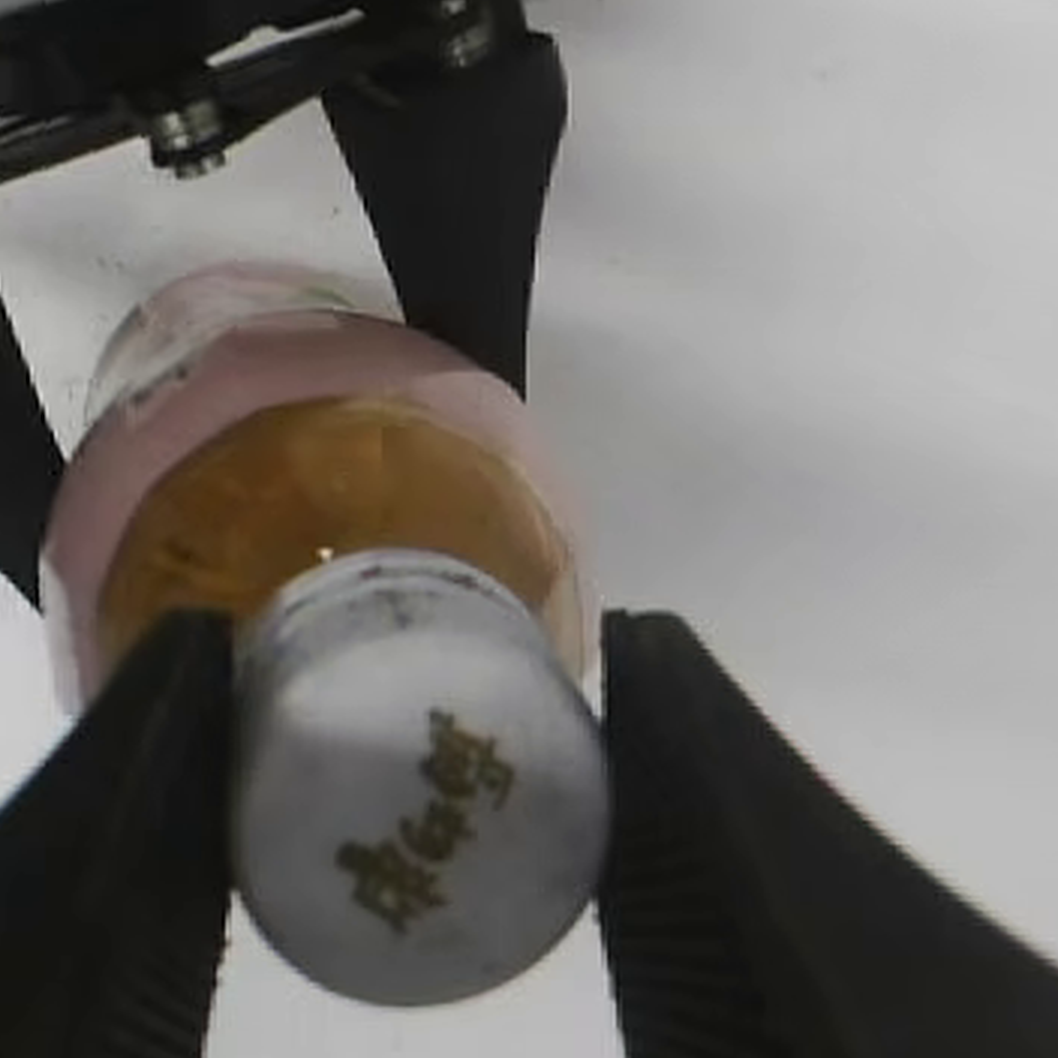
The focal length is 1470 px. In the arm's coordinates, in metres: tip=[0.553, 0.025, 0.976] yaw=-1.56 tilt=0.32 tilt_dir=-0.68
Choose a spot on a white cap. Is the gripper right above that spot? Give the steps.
White cap: at (422, 813)
Where the gripper would land: (422, 729)
Offset right in the image ~ -0.002 m
Offset up in the image ~ -0.003 m
Image right, in the arm's axes = (cos(yaw), sin(yaw)) = (cos(-1.56), sin(-1.56)) = (0.011, -1.000)
Image up, in the arm's axes = (-sin(yaw), cos(yaw)) = (1.000, 0.011)
Move = offset right * image right + offset up * image up = -0.002 * (0.011, -1.000) + (-0.003) * (1.000, 0.011) = (-0.003, 0.002) m
Target = tip + move = (0.553, 0.025) + (-0.003, 0.002) = (0.550, 0.027) m
Distance to move = sqrt((-0.003)**2 + 0.002**2) = 0.004 m
Lined up (within 0.02 m)? 0.004 < 0.02, so yes
